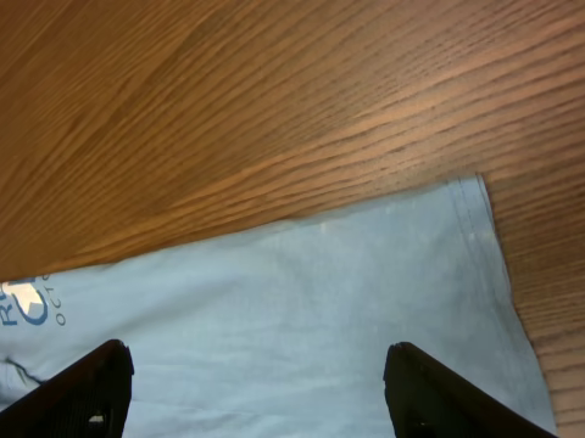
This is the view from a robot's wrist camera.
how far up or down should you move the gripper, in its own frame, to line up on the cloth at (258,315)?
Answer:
Down by 12.9 cm
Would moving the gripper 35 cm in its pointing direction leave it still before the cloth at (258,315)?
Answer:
Nope
